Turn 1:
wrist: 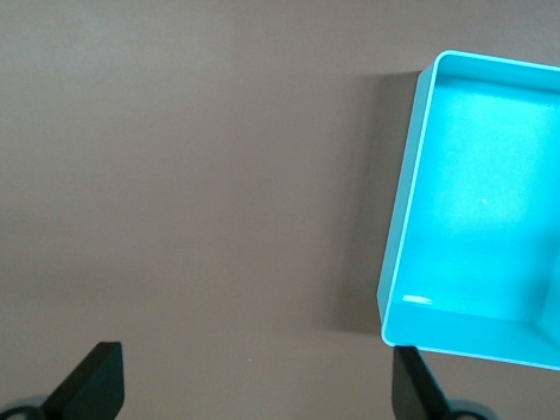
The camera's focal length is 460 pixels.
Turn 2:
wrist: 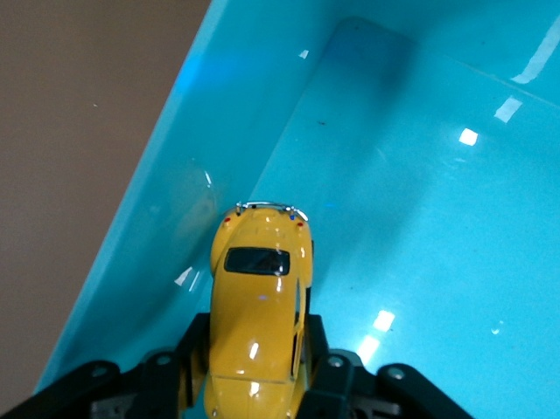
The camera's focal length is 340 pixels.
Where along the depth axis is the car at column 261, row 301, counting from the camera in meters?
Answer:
0.136 meters
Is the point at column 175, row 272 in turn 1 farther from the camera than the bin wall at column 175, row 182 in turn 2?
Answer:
Yes
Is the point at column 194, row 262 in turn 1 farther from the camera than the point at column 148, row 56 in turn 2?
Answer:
Yes
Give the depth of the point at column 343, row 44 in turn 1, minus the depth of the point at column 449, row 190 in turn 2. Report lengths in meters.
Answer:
0.369 meters
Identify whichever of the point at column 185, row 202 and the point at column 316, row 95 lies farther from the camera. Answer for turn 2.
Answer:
The point at column 316, row 95
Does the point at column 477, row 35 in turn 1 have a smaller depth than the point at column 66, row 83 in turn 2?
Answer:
No
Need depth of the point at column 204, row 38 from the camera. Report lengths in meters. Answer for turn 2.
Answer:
0.086 meters
